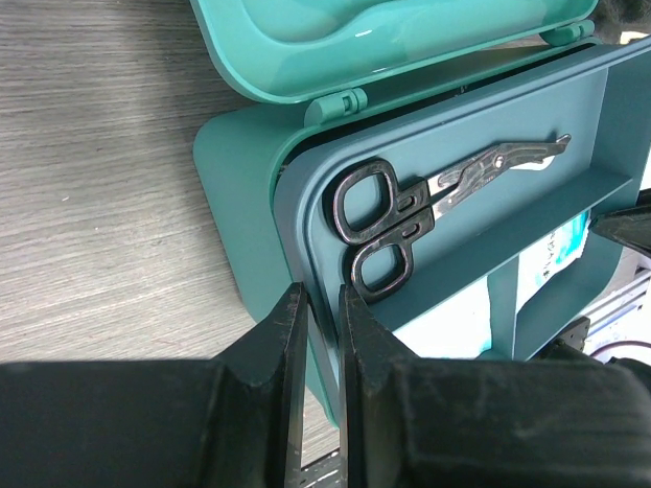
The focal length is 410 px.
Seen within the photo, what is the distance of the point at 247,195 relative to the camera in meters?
0.168

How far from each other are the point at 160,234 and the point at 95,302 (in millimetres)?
55

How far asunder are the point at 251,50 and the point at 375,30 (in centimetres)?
5.4

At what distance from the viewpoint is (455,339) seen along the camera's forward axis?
21.2 cm

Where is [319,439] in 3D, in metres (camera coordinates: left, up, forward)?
(0.006, -0.186, 0.388)

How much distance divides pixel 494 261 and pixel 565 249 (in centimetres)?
9.1

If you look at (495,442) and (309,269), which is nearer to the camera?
(495,442)

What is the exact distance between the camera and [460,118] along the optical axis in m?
0.148

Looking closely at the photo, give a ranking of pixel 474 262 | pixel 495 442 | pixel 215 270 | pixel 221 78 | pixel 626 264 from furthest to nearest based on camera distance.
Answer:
pixel 626 264 > pixel 215 270 > pixel 221 78 > pixel 474 262 > pixel 495 442

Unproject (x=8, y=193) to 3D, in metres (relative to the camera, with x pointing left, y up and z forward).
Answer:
(0.158, 0.025, 0.203)

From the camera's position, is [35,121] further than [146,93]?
No

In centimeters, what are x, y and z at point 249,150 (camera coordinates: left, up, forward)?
(3.0, 3.7, 16.2)

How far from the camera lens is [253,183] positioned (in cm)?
15.5

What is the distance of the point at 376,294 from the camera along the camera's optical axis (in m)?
0.174

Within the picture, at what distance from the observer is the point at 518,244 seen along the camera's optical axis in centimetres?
20.1

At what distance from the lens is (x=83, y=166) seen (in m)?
0.216

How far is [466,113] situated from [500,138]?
0.050 m

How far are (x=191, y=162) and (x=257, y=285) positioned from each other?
0.293ft

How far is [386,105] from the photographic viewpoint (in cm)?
15.1

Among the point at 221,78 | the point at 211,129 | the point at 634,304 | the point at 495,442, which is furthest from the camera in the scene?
the point at 634,304

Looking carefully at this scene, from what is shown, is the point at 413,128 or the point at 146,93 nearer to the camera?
the point at 413,128

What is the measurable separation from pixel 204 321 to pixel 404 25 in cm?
21.8

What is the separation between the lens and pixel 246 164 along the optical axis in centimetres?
16.1
